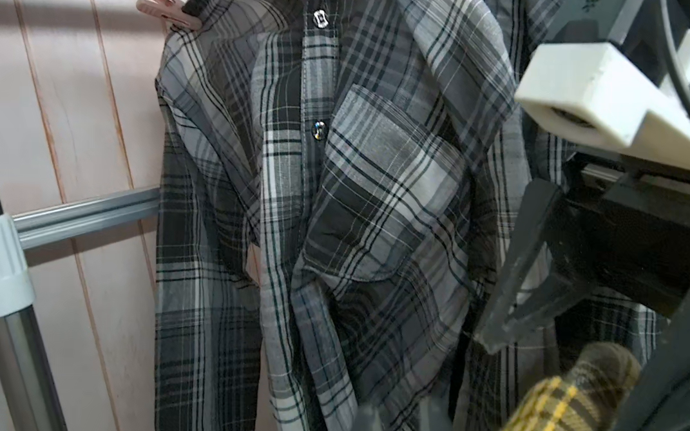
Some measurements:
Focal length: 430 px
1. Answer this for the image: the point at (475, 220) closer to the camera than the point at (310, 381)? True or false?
true
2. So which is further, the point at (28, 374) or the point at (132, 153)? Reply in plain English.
My answer is the point at (132, 153).
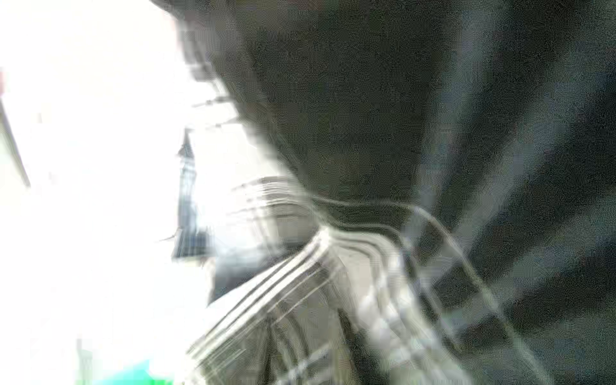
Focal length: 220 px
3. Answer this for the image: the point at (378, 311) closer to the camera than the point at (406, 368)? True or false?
false
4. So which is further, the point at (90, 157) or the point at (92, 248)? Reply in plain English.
My answer is the point at (90, 157).
